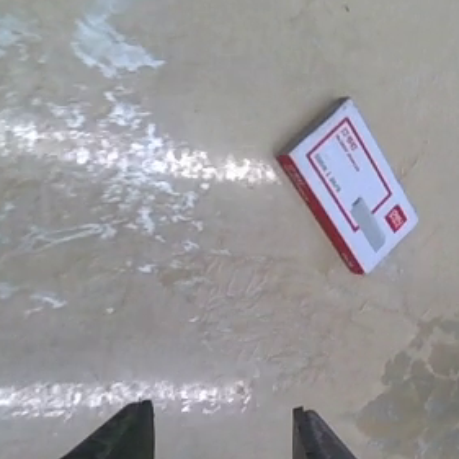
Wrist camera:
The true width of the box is 4.1 cm.
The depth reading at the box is 27.3 cm.
